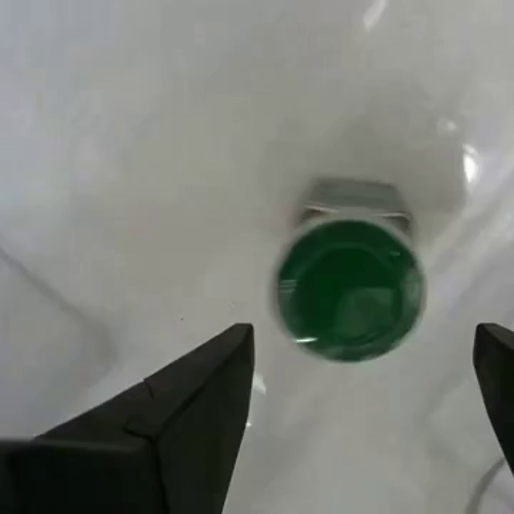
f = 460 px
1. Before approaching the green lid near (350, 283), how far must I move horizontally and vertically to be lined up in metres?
left: 0.002, then up: 0.002
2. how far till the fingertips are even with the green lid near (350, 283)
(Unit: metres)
0.031
